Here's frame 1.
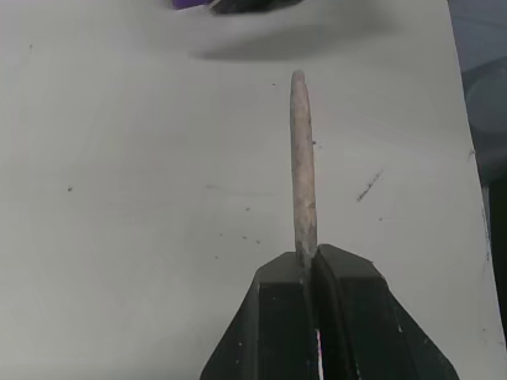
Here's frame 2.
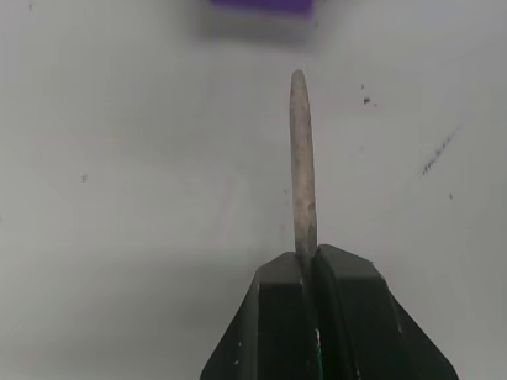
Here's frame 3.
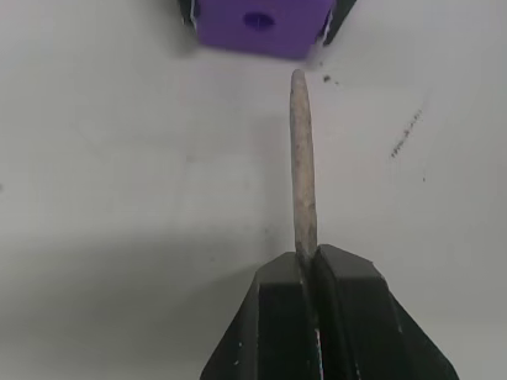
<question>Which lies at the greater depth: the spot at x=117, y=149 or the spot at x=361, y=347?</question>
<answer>the spot at x=117, y=149</answer>
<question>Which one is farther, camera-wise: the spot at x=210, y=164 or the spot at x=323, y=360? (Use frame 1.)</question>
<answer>the spot at x=210, y=164</answer>
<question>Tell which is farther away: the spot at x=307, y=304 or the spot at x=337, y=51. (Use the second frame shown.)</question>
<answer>the spot at x=337, y=51</answer>
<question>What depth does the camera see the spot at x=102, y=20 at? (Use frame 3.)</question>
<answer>0.129 metres</answer>
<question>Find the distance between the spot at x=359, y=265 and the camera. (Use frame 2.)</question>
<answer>0.081 metres</answer>
